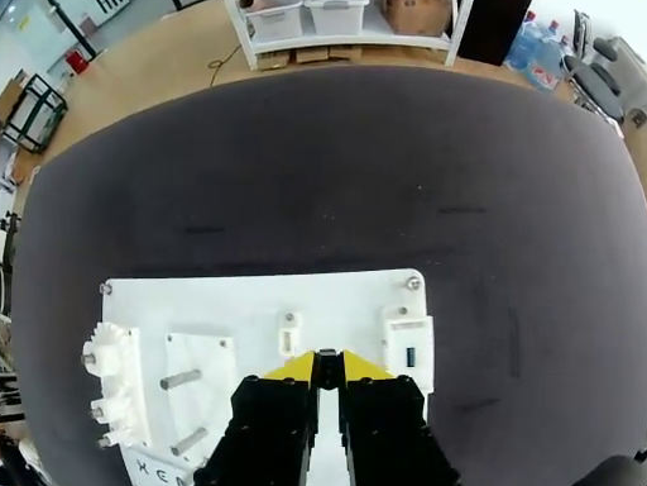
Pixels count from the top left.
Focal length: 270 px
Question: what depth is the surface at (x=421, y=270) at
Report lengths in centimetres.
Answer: 19 cm

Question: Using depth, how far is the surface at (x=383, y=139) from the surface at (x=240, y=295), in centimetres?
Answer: 17 cm

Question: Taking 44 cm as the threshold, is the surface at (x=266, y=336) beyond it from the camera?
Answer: no

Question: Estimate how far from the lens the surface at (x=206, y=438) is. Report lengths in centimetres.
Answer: 15 cm

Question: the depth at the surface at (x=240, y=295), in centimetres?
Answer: 19 cm

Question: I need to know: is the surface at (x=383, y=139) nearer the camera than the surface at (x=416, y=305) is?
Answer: no

